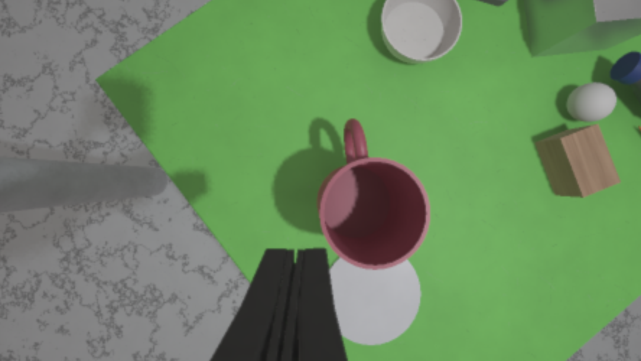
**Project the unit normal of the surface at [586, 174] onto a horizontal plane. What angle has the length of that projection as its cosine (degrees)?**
90

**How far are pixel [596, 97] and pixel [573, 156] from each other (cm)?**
6.3

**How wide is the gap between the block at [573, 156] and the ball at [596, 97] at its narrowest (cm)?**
0.6

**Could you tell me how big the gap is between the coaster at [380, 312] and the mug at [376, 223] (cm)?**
0.6

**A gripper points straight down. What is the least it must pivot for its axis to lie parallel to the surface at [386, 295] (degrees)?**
90

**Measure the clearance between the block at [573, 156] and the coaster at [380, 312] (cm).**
17.4

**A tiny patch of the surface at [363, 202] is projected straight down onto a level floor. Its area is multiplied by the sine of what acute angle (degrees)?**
90

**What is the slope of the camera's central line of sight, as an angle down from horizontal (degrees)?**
88

